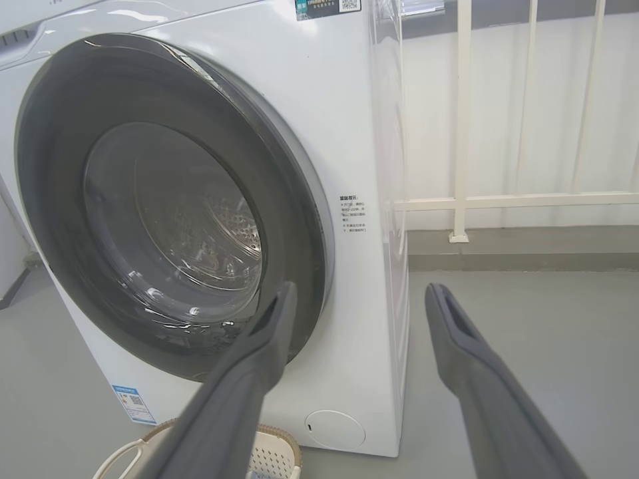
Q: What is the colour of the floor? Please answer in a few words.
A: Grey
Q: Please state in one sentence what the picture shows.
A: The picture shows a white front-loading washing machine with a dark round door, standing on a floor near a railing, with two gripper fingers in the foreground.
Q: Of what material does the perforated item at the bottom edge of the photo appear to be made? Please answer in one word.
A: Plastic
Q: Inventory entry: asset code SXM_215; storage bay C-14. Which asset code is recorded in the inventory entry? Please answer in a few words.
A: SXM_215
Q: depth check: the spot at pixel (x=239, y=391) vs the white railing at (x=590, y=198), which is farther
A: white railing at (x=590, y=198)
